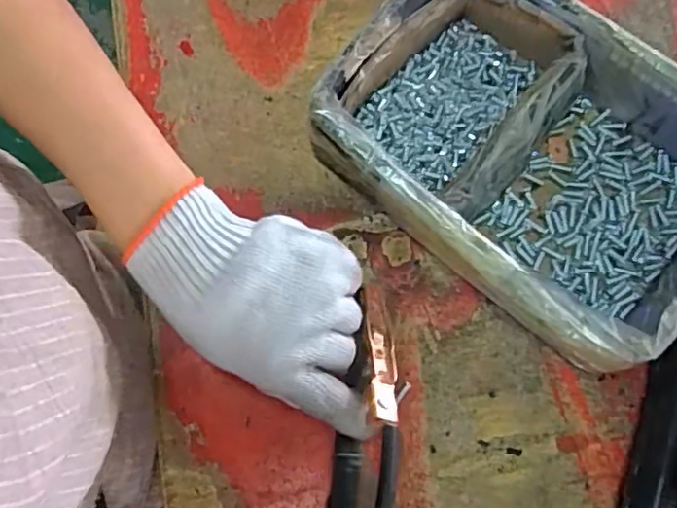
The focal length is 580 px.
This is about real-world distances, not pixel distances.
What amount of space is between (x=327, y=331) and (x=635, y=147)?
0.266 metres

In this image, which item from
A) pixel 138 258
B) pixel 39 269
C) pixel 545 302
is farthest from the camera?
pixel 545 302

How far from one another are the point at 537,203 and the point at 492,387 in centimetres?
12.9

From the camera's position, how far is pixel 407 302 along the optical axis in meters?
0.391

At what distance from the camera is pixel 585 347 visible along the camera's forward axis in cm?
33.9

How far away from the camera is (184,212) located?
0.983ft

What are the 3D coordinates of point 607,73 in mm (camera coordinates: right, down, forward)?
(181, -122, 400)

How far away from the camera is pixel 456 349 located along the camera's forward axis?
0.382 meters

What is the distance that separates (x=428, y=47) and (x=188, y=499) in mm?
343

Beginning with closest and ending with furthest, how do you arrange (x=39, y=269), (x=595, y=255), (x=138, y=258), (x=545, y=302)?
(x=39, y=269), (x=138, y=258), (x=545, y=302), (x=595, y=255)

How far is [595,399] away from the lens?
376 millimetres

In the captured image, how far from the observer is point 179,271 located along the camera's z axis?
0.296m

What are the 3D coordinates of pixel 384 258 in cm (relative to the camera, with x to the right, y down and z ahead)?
(3.1, 0.3, 39.8)

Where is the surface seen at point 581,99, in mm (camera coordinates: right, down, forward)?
(173, -110, 422)

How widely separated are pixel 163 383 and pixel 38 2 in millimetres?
229

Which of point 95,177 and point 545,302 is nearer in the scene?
point 95,177

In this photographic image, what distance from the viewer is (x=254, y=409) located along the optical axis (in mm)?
370

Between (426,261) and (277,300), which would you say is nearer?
(277,300)

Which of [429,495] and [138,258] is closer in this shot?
[138,258]

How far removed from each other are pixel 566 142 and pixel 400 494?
264mm

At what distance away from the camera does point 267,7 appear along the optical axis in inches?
17.67

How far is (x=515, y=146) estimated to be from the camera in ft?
1.246

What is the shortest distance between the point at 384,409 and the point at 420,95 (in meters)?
0.219
